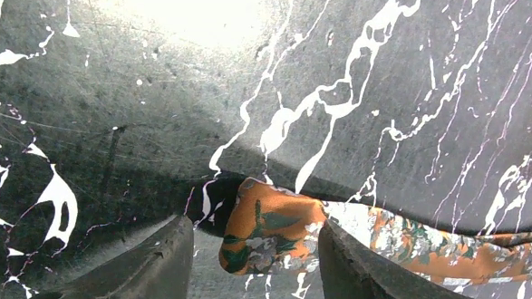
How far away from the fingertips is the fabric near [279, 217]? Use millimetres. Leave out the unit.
10

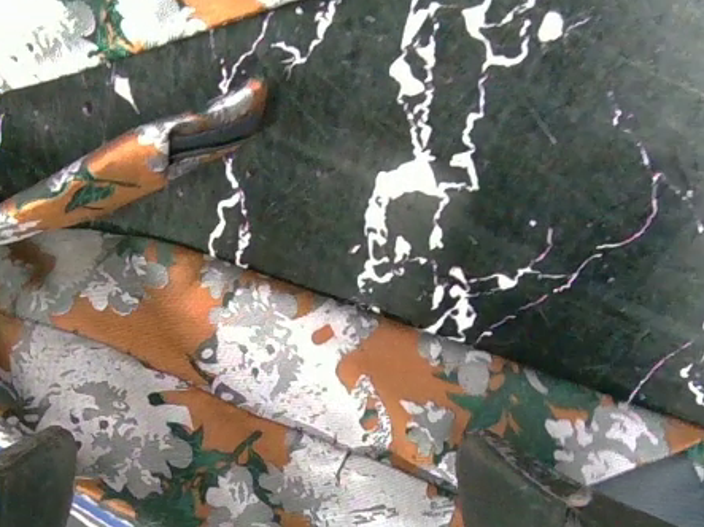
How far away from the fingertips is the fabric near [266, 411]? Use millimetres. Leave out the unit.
30

